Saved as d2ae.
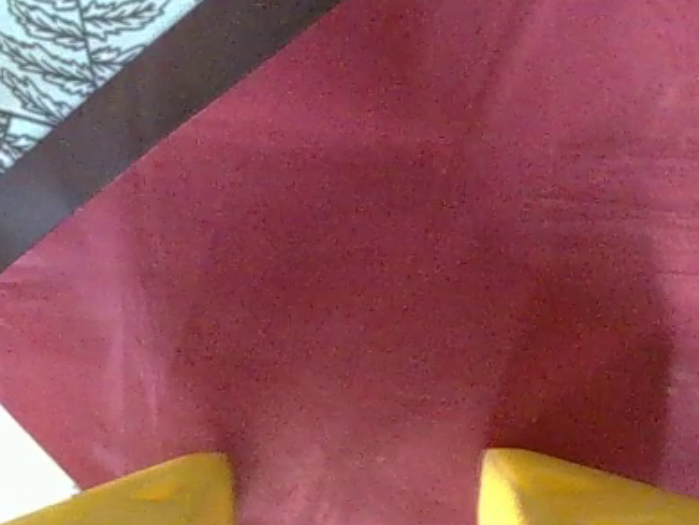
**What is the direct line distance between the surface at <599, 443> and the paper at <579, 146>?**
Approximately 39 millimetres

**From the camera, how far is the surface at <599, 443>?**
Approximately 92 millimetres

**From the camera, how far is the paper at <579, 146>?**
Approximately 79 millimetres

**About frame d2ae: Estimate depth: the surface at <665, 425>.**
Approximately 91 millimetres

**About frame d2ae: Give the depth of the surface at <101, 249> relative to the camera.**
Approximately 87 millimetres

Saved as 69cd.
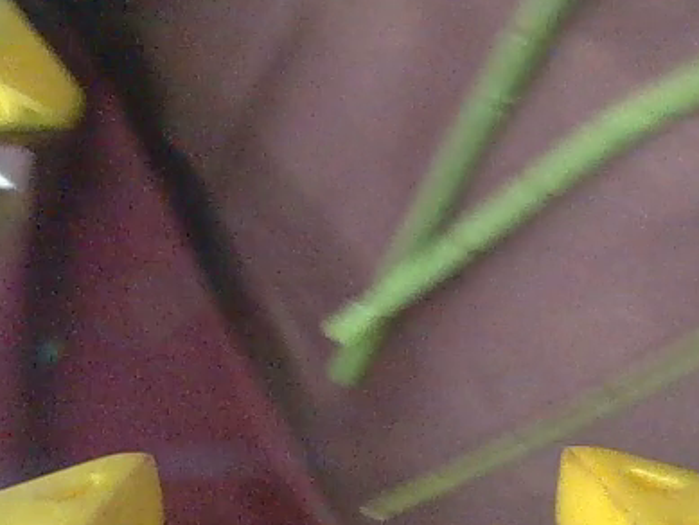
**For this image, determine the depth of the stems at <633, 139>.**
Approximately 144 millimetres

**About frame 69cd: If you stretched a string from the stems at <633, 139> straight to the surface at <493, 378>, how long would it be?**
Approximately 64 millimetres

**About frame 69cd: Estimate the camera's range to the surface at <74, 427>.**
Approximately 194 millimetres

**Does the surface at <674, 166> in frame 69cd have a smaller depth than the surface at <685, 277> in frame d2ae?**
No

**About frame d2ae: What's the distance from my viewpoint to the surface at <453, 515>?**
Approximately 97 millimetres

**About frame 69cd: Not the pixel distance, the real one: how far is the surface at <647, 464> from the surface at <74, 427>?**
Approximately 157 millimetres

